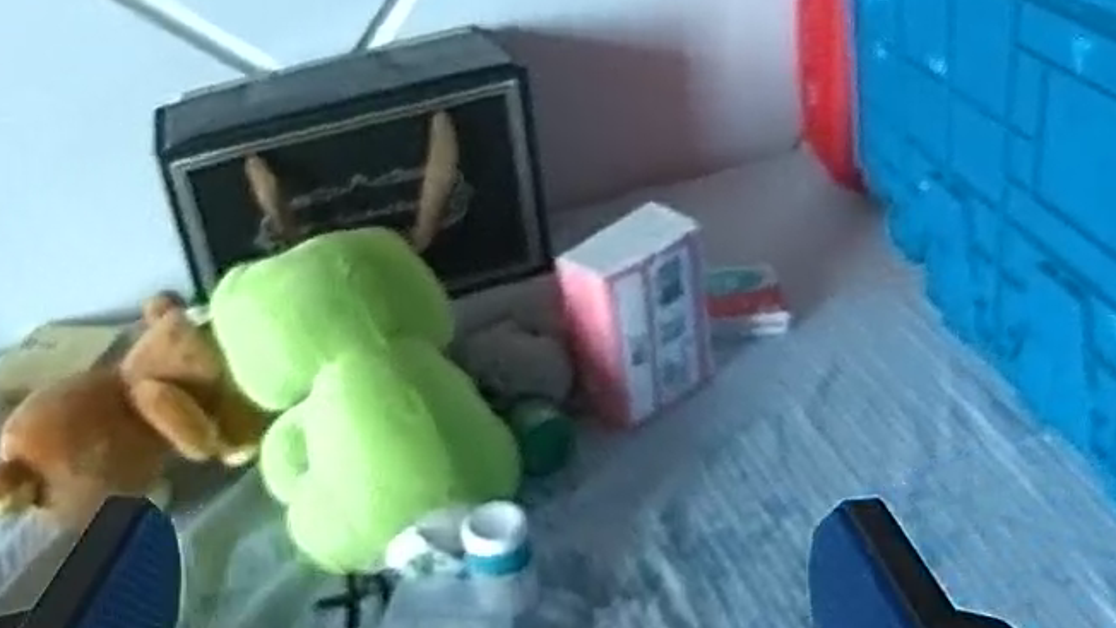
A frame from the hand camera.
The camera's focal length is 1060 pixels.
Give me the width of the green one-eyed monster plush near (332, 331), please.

11.9 centimetres

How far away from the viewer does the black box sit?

76.8 centimetres

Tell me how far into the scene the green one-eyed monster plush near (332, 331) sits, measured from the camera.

58.1 centimetres

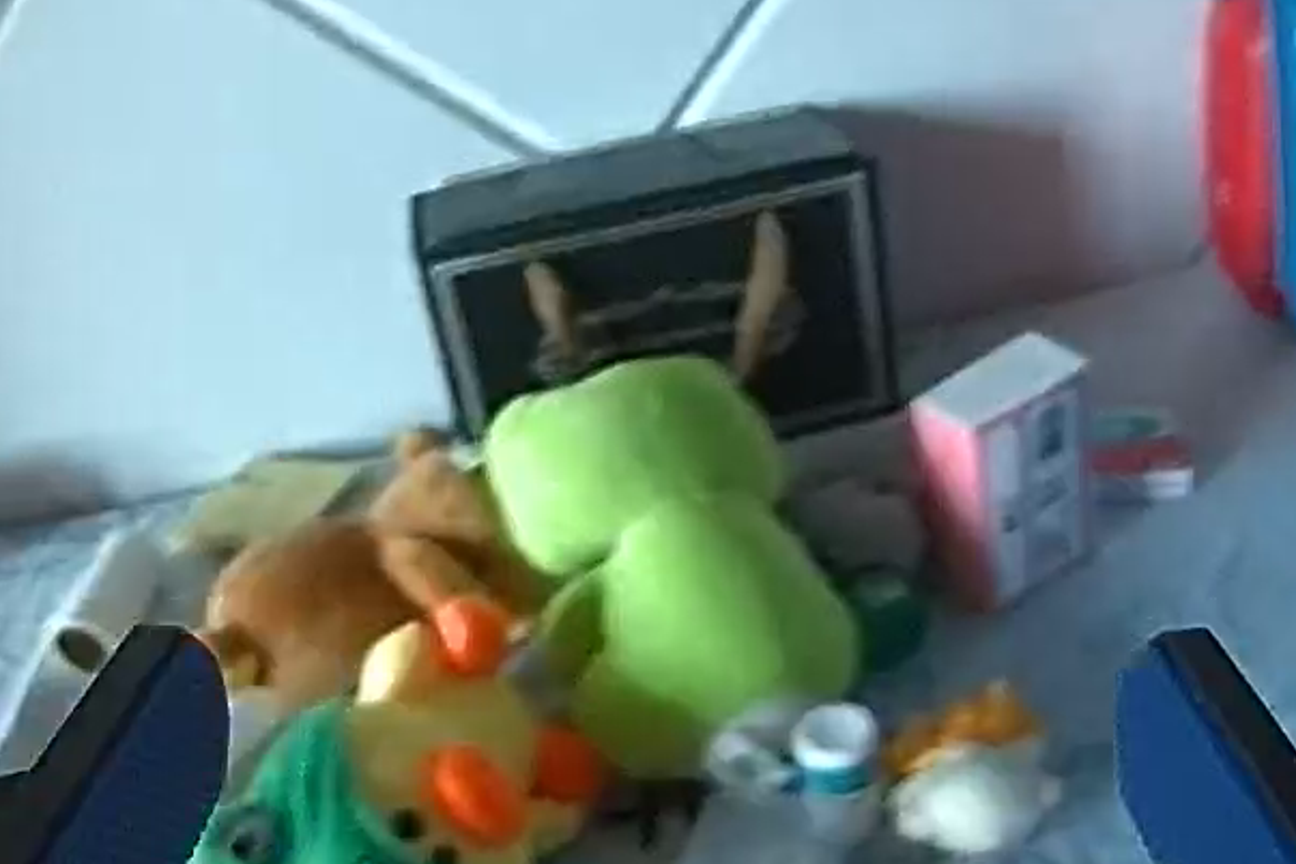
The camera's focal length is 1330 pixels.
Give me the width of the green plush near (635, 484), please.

11.9 centimetres

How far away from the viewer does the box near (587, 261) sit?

77.4 centimetres

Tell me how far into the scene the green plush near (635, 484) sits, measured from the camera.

59.5 centimetres

